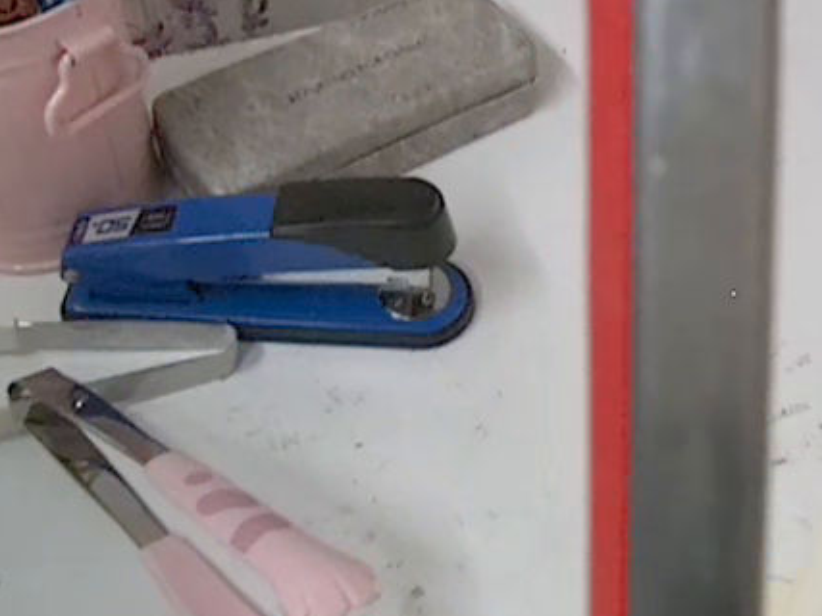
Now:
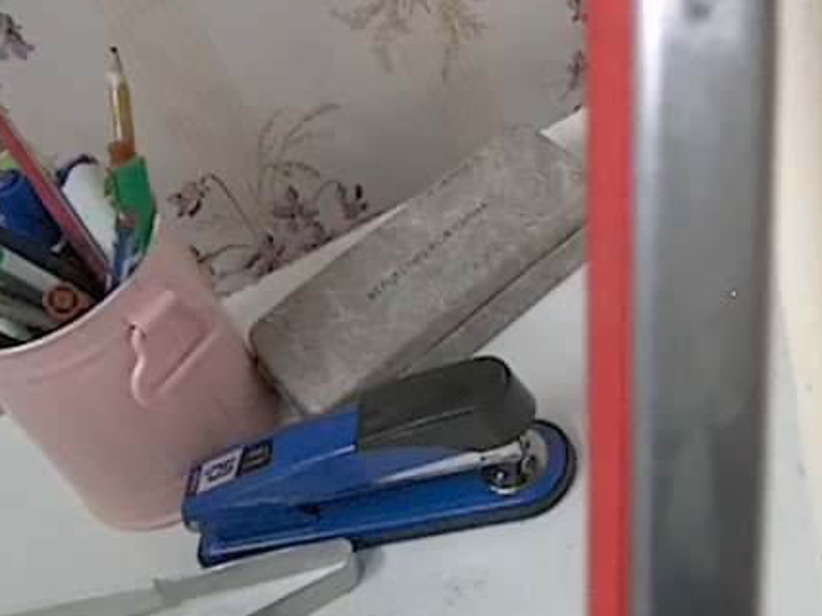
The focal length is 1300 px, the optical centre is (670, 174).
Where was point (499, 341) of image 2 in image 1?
[422, 173]
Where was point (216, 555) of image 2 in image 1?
[82, 311]
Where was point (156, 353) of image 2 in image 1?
[79, 85]
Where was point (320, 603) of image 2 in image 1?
[192, 382]
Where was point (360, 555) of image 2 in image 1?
[242, 345]
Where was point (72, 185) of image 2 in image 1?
out of view
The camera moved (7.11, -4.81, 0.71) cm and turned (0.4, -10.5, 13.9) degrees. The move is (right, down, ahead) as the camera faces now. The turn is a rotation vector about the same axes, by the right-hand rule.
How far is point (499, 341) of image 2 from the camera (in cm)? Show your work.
In image 1: (422, 173)
Lens distortion: small, but non-square pixels can throw off triangulation
Estimated depth ≈ 58.1 cm
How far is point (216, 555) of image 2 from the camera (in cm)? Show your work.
In image 1: (82, 311)
Lens distortion: small, but non-square pixels can throw off triangulation
Estimated depth ≈ 52.5 cm
